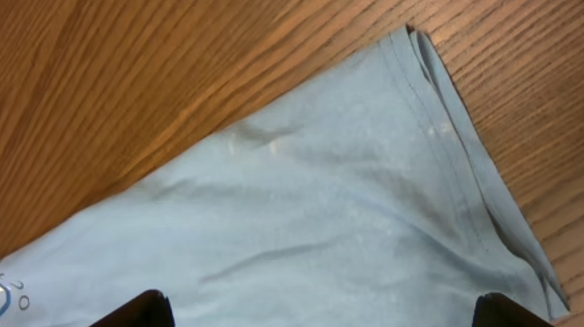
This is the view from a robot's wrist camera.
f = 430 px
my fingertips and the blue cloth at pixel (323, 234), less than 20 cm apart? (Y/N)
Y
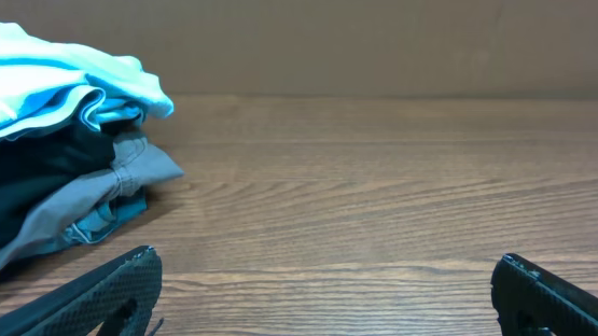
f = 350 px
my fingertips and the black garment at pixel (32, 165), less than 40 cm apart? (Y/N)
Y
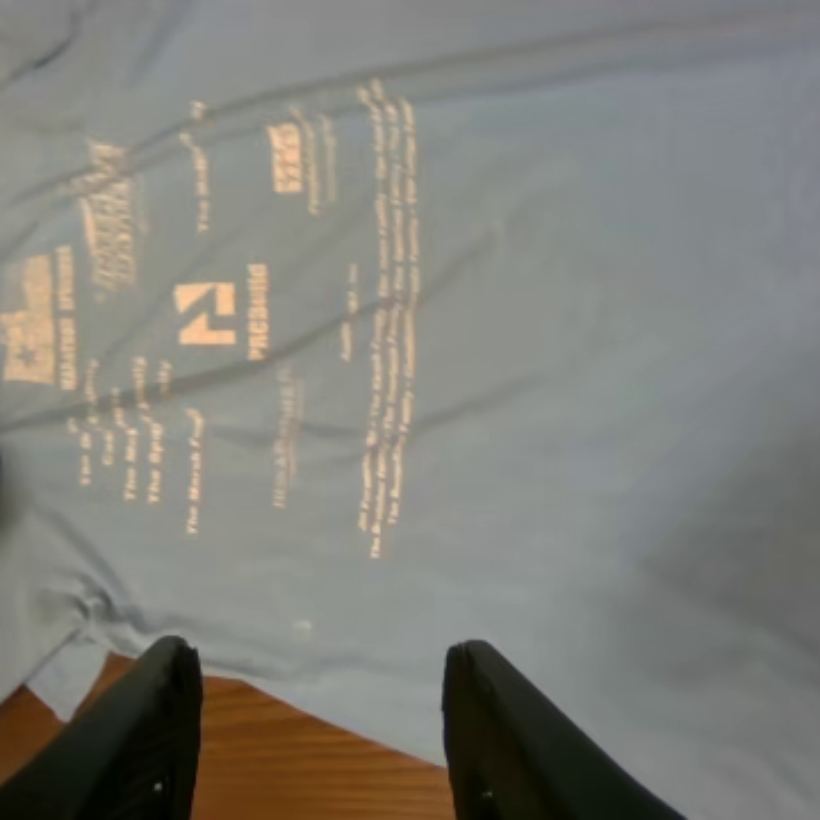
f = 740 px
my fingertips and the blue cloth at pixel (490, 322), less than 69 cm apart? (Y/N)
Y
